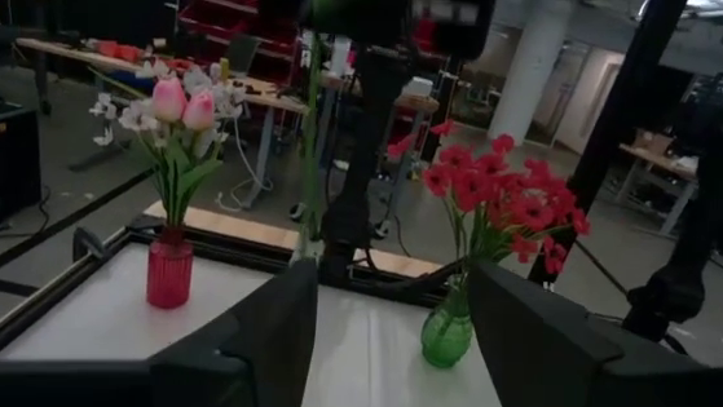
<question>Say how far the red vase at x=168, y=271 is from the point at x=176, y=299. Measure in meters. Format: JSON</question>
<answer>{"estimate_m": 0.05}</answer>
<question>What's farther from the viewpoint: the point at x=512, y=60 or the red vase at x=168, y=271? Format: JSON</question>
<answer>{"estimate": "point at x=512, y=60"}</answer>
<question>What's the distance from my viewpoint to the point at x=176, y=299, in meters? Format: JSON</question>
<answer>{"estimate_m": 0.61}</answer>
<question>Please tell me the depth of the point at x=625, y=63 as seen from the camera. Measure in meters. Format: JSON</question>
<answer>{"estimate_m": 0.62}</answer>
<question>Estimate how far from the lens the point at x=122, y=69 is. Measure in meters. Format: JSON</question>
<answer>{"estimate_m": 2.61}</answer>
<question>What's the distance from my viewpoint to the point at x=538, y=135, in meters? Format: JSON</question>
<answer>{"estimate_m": 5.40}</answer>
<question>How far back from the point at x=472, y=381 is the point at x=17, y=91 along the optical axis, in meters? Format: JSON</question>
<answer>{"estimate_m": 2.94}</answer>
